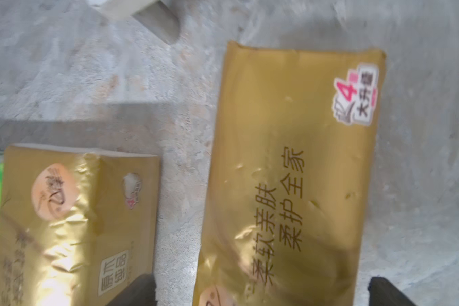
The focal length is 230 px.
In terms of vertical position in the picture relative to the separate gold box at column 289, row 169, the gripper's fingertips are further down.
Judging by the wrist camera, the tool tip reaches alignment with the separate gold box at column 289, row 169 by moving up.
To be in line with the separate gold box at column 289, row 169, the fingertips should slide 0.012 m to the right.
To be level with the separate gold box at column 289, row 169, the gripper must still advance 0.028 m.
